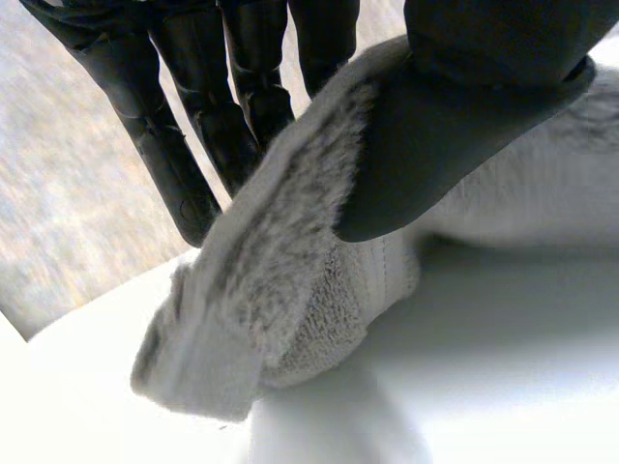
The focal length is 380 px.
<question>Estimate the real-world distance between the spot at (20, 220) and the spot at (16, 149).
(A) 10.0 cm
(B) 4.8 cm</question>
<answer>(A)</answer>
<question>Determine whether the spot at (18, 328) is located at a distance greater than 30 cm from the camera.
(A) No
(B) Yes</question>
<answer>(B)</answer>
<question>depth of the spot at (26, 16)
(A) 90.0 cm
(B) 167.2 cm
(C) 48.4 cm
(D) 26.0 cm</question>
<answer>(C)</answer>
<question>depth from camera for the spot at (14, 272)
(A) 54.5 cm
(B) 25.2 cm</question>
<answer>(A)</answer>
<question>What is the Euclidean distance between the spot at (14, 272) and the spot at (21, 300)?
(A) 4.4 cm
(B) 2.4 cm</question>
<answer>(A)</answer>
<question>How far from the spot at (145, 192) is the spot at (26, 16)?
(A) 26.0 cm
(B) 38.6 cm
(C) 17.6 cm
(D) 57.1 cm</question>
<answer>(A)</answer>
<question>what is distance of the spot at (16, 149) to the camera
(A) 30.4 cm
(B) 51.2 cm</question>
<answer>(B)</answer>
